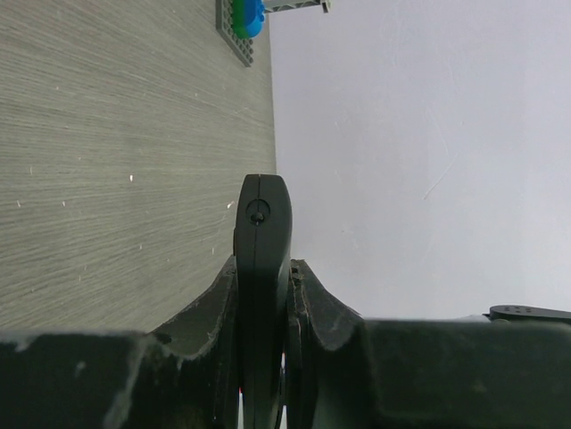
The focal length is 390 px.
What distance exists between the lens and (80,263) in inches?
10.68

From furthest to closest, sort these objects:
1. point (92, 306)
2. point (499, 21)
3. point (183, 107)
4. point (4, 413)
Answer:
point (499, 21)
point (183, 107)
point (92, 306)
point (4, 413)

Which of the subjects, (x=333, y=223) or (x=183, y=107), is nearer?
(x=183, y=107)

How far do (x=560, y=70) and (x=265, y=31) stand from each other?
0.566m

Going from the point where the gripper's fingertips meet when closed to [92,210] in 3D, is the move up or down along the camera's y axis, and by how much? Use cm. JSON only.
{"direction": "up", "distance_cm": 2.2}

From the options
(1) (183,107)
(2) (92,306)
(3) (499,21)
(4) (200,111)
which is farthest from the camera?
(3) (499,21)

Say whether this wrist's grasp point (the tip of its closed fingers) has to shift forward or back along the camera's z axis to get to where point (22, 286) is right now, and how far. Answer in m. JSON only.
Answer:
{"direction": "forward", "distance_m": 0.076}

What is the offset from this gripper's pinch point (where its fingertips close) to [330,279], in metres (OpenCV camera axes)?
(0.107, 0.126, 0.717)

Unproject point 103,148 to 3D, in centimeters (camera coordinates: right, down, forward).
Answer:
(-14.4, -5.2, 29.9)

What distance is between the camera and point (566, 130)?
734 mm

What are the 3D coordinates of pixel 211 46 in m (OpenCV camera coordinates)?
(-0.099, -0.221, 0.507)

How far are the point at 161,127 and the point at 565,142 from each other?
74.6 centimetres

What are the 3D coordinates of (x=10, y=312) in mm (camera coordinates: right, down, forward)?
(-159, 56, 216)

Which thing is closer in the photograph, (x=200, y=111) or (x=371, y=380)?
(x=371, y=380)

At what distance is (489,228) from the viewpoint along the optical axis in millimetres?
784

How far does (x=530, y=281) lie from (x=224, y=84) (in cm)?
70.1

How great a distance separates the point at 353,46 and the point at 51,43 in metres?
0.668

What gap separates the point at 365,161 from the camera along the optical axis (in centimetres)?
82.1

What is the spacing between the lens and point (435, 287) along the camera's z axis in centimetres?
81.8

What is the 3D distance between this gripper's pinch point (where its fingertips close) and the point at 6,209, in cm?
17.0

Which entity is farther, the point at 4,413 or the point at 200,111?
the point at 200,111

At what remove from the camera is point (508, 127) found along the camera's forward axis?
755 mm

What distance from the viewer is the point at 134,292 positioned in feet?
1.089

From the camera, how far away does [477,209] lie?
785 mm

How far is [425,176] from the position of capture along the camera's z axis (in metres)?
0.799

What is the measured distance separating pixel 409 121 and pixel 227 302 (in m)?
0.777

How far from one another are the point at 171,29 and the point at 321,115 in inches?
18.37
